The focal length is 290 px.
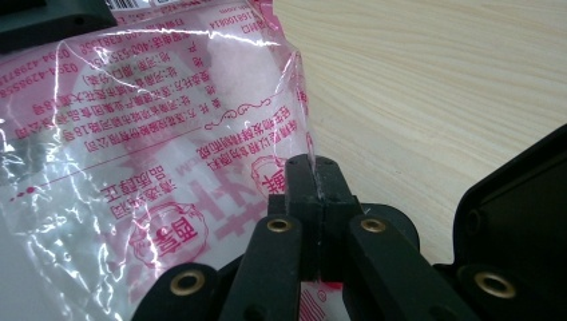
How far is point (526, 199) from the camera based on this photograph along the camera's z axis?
85 mm

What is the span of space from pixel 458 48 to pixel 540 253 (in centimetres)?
25.4

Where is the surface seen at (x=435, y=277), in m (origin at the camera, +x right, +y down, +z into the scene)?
(0.028, 0.022, 0.054)

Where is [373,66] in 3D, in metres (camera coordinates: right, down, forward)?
(0.091, -0.095, 0.291)

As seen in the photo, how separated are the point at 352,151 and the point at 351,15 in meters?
0.184

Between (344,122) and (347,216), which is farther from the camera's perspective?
(344,122)

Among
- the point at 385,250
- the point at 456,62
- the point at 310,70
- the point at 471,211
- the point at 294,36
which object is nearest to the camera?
the point at 385,250

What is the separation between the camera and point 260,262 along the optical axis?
60mm

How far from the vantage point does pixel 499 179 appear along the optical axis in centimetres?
9.5

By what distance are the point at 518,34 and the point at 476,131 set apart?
0.116 metres

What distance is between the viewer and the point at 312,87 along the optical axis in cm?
30.0

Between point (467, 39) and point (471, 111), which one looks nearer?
point (471, 111)

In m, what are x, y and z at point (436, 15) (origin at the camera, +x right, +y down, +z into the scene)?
(0.160, -0.152, 0.301)

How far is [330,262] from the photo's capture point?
0.081 meters

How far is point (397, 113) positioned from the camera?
25.8 centimetres

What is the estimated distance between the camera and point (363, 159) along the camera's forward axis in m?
0.245

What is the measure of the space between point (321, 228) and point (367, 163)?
173 mm

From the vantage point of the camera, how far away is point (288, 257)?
2.43 inches

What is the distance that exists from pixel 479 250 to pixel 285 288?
87 mm

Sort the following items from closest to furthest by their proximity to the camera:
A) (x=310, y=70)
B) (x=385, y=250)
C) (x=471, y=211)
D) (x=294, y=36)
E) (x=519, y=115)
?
(x=385, y=250), (x=471, y=211), (x=519, y=115), (x=310, y=70), (x=294, y=36)

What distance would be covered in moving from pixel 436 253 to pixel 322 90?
17.8cm

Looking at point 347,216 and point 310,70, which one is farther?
point 310,70

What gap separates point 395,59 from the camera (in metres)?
0.288
